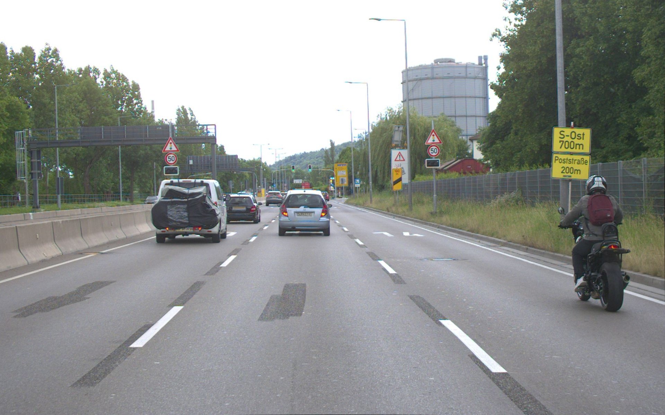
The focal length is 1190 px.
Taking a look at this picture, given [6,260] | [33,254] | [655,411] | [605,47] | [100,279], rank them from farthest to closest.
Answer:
1. [605,47]
2. [33,254]
3. [6,260]
4. [100,279]
5. [655,411]

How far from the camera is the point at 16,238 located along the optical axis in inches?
895

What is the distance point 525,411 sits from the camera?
27.1 ft

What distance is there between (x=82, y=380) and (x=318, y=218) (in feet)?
97.8

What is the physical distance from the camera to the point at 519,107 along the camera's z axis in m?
63.8

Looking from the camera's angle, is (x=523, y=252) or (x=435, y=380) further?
(x=523, y=252)

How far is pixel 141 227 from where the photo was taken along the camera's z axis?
40060mm

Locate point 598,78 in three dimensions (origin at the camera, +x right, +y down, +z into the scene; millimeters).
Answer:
(13166, -6072, 58192)

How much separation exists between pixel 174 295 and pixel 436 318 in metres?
4.68

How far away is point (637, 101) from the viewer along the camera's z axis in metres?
58.0

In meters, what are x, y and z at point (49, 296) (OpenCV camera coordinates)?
(-4.01, 1.32, 16.96)

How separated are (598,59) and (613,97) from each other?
8.12ft

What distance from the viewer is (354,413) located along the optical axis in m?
8.03

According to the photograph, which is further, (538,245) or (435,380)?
(538,245)

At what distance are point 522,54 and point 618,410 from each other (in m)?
58.1

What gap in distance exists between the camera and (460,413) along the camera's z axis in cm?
819

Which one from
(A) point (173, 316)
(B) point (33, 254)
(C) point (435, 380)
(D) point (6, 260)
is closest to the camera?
(C) point (435, 380)

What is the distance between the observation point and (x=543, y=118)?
6566 cm

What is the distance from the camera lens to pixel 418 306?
51.3 ft

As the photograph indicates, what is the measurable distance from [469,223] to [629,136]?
16638 mm

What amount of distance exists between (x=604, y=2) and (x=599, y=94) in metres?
6.43

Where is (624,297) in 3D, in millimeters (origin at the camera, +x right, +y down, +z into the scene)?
(3417, 1086, 13771)

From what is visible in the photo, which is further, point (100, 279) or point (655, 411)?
point (100, 279)
